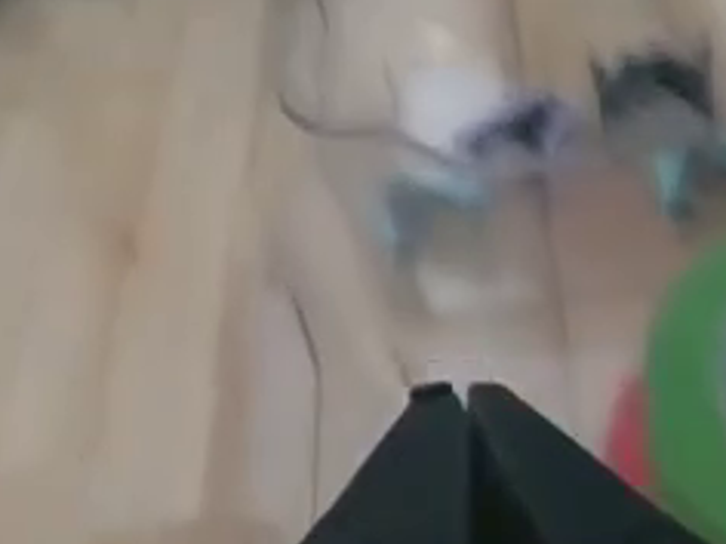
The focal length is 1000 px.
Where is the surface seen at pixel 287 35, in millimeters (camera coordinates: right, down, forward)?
(-41, -128, 538)

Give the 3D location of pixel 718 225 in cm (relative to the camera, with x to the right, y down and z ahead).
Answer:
(13.7, -1.8, 38.3)

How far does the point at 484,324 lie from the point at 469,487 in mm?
304

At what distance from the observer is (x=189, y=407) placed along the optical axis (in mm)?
390

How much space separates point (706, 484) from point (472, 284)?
0.549ft

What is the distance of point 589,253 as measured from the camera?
39.1 cm

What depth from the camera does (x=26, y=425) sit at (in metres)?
0.403

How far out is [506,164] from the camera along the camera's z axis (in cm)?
41.5

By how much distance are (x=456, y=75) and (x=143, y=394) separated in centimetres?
21.3

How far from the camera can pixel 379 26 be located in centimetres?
52.4

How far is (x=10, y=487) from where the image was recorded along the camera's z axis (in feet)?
1.263

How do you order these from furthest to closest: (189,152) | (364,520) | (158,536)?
(189,152) → (158,536) → (364,520)

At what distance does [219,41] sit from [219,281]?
18.0 centimetres

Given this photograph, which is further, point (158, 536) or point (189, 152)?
point (189, 152)

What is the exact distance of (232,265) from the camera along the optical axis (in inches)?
17.07

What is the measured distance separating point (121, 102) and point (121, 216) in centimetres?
9.0

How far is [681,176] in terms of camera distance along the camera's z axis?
389 millimetres

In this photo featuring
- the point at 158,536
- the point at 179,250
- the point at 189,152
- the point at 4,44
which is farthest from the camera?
the point at 4,44

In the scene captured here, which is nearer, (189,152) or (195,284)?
(195,284)

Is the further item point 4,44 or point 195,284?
point 4,44

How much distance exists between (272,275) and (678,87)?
0.621ft

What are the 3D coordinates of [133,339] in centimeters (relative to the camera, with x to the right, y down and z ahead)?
(-9.6, 2.8, 42.0)

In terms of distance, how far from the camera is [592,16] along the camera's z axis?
0.487 m
